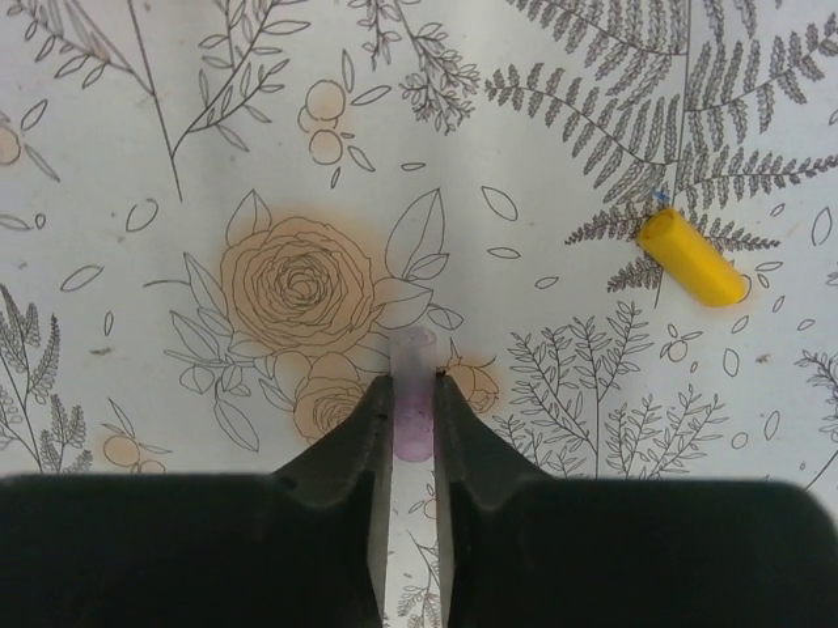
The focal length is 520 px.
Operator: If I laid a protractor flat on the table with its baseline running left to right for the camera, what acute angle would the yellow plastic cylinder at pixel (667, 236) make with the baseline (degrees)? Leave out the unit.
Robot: 40
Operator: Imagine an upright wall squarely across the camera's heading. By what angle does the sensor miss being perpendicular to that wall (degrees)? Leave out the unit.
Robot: 23
